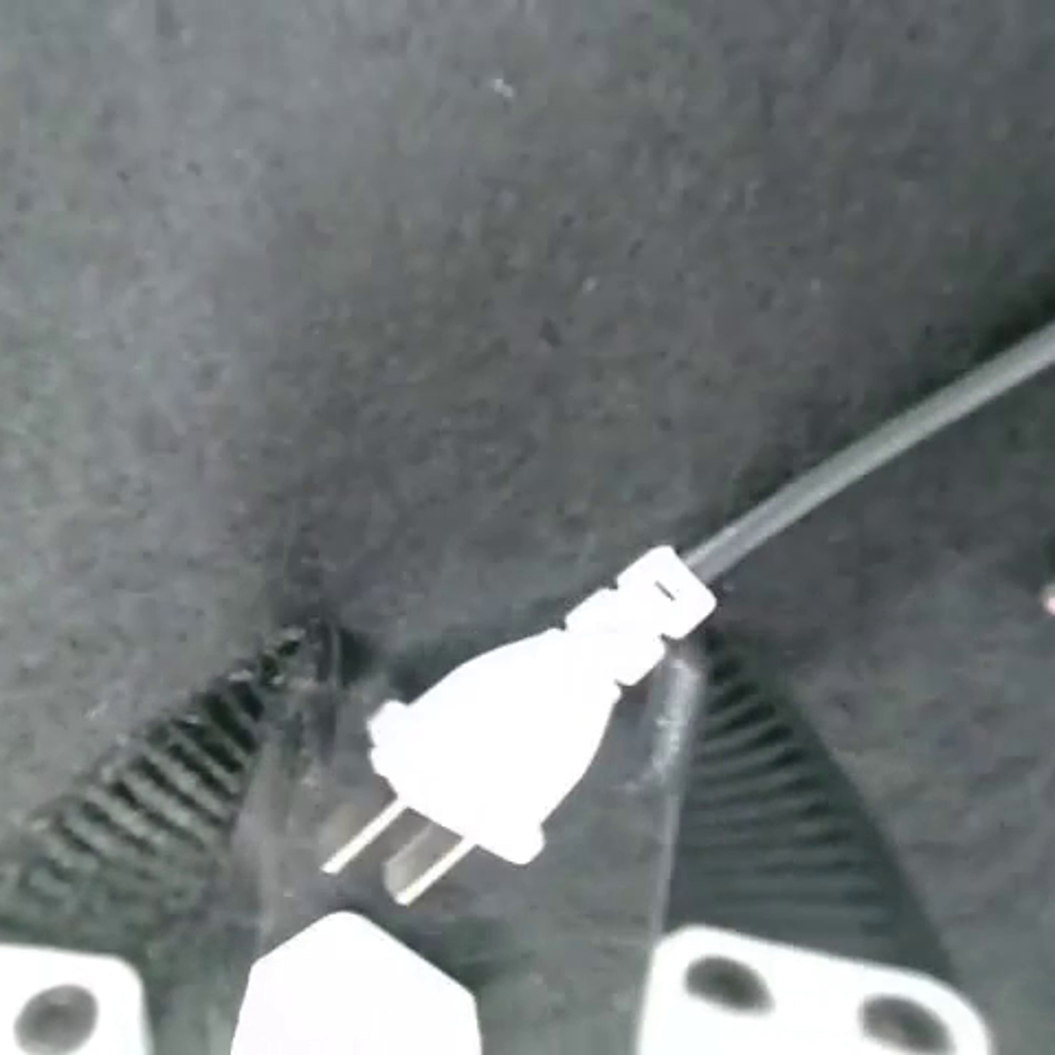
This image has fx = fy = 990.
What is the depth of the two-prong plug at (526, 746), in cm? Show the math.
Physical size ≈ 2.2 cm
Endpoints: (476, 658), (560, 805)
Size in the image = √((560 − 476)² + (805 − 658)²) = 169 px
Depth = focal length × physical size ÷ size in the image = 990 × 2.2 ÷ 169 = 12.9 cm
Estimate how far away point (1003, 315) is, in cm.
10.7
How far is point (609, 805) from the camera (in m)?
0.136
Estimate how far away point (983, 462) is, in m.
0.113
